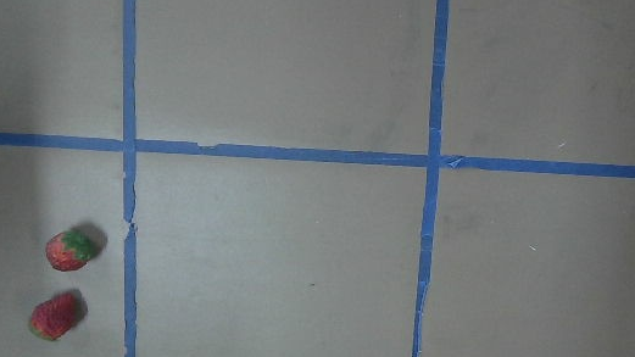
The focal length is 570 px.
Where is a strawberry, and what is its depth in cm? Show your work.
Position in the image: (70, 250)
Edge pixels: (58, 235), (81, 266)
Size in pixels = sqrt((81 - 58)^2 + (266 - 235)^2) = 39 px
Actual size: about 3.0 cm
Depth = focal length * actual size / size in pixels = 570 * 3.0 / 39 = 43.8 cm
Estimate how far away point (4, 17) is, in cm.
43.6
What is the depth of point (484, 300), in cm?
47.5
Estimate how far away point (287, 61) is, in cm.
44.3
